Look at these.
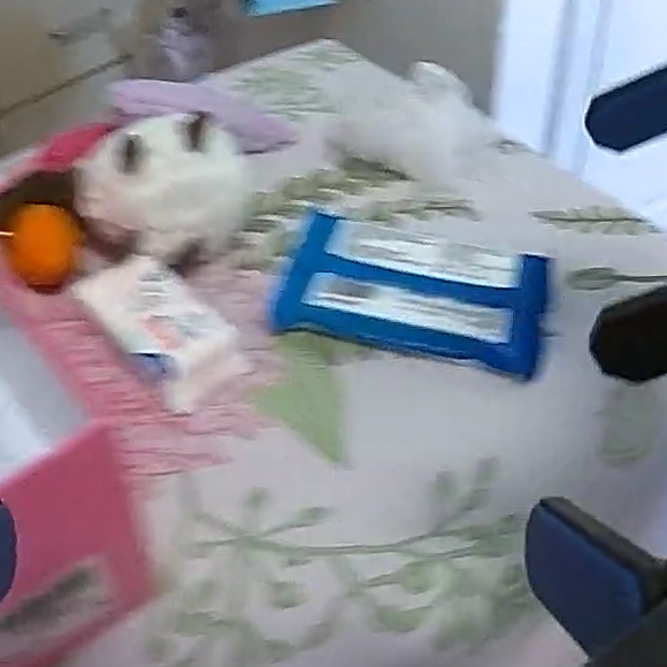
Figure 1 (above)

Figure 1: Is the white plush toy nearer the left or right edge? left
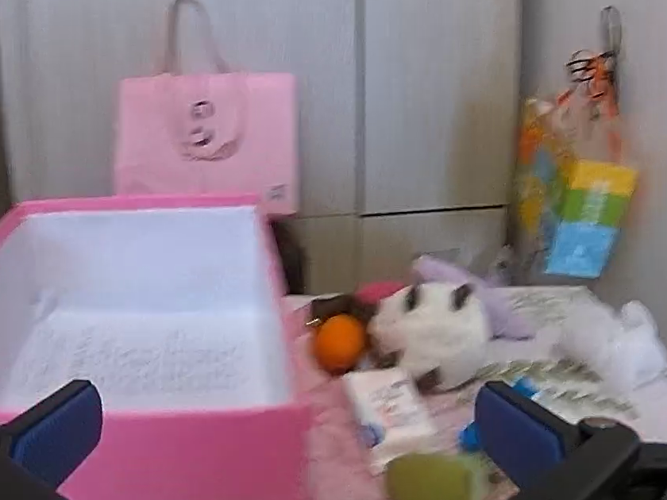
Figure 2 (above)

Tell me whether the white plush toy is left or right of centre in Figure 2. right
